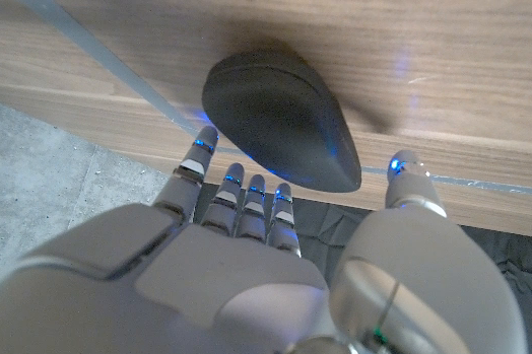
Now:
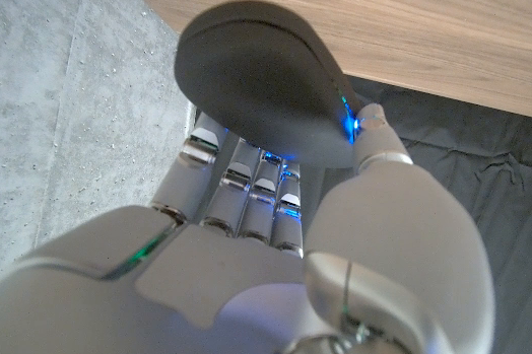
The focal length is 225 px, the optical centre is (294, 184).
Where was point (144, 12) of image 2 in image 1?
[143, 170]
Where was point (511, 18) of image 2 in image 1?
[474, 198]
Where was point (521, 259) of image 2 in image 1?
out of view
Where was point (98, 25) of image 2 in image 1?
[97, 199]
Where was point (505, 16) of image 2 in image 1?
[468, 196]
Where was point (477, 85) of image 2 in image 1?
[459, 218]
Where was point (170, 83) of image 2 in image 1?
hidden
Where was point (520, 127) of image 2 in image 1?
[511, 234]
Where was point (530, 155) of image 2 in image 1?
[530, 261]
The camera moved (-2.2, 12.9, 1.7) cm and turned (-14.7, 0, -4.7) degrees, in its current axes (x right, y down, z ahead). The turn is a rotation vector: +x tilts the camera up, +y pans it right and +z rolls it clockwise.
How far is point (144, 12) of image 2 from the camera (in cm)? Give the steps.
Same point in image 1: (143, 170)
Lens distortion: small, but non-square pixels can throw off triangulation
Depth ≈ 42.1 cm
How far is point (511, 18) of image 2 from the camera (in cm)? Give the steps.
Same point in image 1: (474, 198)
Lens distortion: small, but non-square pixels can throw off triangulation
Depth ≈ 24.2 cm
